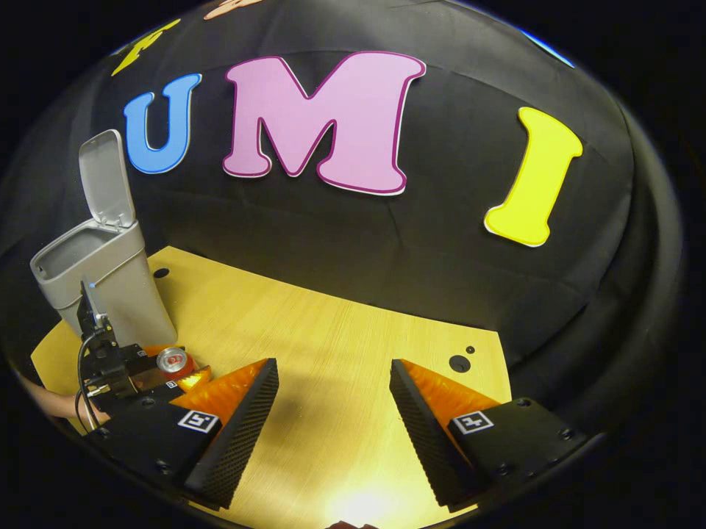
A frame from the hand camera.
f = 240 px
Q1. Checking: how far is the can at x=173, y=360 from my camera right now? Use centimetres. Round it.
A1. roughly 25 cm

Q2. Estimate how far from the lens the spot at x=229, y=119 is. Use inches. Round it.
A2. roughly 13 in

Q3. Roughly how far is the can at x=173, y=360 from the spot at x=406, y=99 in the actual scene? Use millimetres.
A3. roughly 567 mm

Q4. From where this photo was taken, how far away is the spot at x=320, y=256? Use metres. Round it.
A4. roughly 0.51 m

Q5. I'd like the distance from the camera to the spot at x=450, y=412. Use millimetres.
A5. roughly 79 mm

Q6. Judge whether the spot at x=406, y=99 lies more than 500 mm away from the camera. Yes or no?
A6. no

